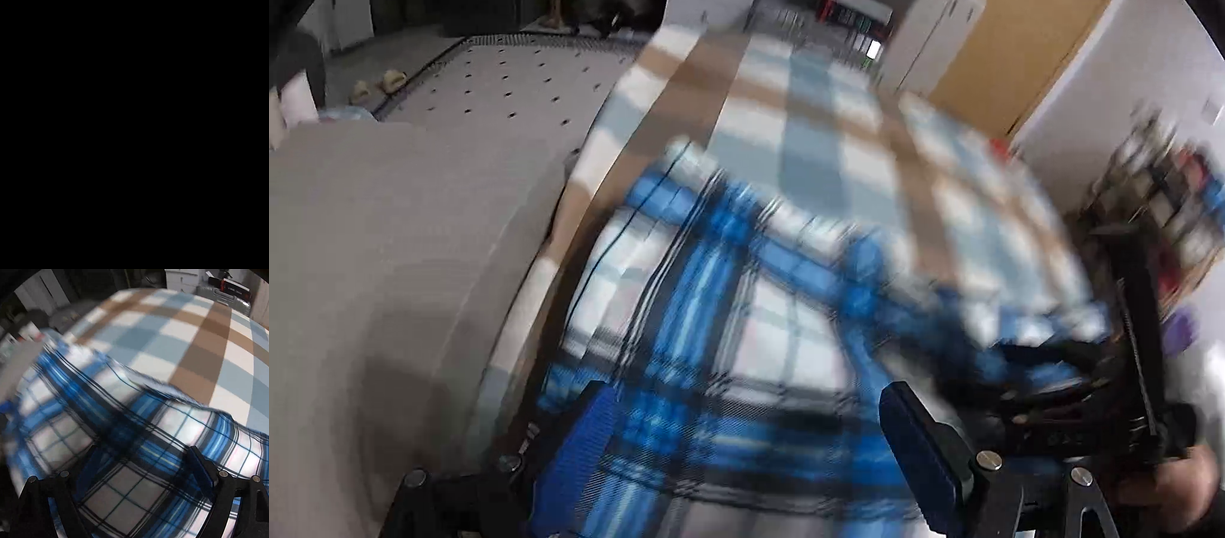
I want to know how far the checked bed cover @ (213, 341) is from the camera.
I'd say 17.7 cm.
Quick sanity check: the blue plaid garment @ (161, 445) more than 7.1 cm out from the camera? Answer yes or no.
yes
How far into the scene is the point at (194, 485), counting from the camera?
9.4 cm from the camera.
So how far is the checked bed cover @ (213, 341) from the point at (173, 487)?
Close to 23.1 cm.
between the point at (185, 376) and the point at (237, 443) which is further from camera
The point at (185, 376) is further away.
